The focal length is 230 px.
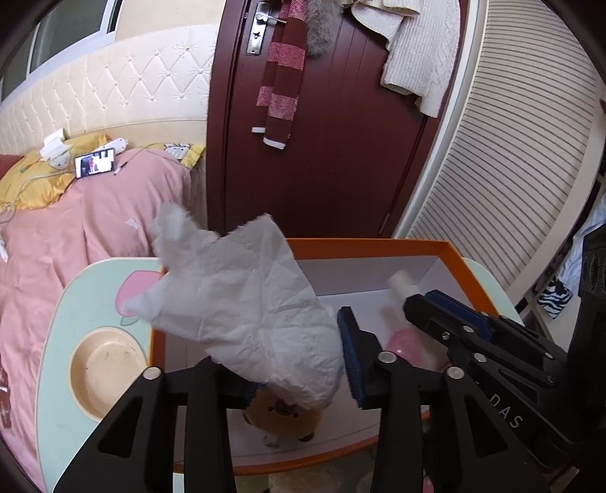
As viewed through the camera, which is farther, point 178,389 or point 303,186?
point 303,186

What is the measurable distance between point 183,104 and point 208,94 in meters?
0.089

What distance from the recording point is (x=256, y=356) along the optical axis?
64mm

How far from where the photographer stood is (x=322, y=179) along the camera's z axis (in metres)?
0.801

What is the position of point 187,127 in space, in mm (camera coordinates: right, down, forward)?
(-363, -407, 602)

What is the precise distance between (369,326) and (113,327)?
8.53 inches

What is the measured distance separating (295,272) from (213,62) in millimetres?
733

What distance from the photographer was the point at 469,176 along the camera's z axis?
0.583 meters

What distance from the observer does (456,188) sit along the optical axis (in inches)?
25.41

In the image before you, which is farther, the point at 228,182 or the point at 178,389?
the point at 228,182

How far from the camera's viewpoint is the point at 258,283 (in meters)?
0.069

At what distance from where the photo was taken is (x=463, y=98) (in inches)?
20.83

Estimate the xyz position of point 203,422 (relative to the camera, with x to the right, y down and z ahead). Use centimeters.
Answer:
(-2.6, 4.5, 4.6)

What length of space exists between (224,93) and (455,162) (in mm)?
792

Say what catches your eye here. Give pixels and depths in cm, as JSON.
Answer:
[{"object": "orange box", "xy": [378, 244], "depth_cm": 17.2}]

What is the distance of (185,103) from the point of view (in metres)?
0.547

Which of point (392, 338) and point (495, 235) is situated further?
point (495, 235)

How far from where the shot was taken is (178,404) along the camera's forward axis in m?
0.061
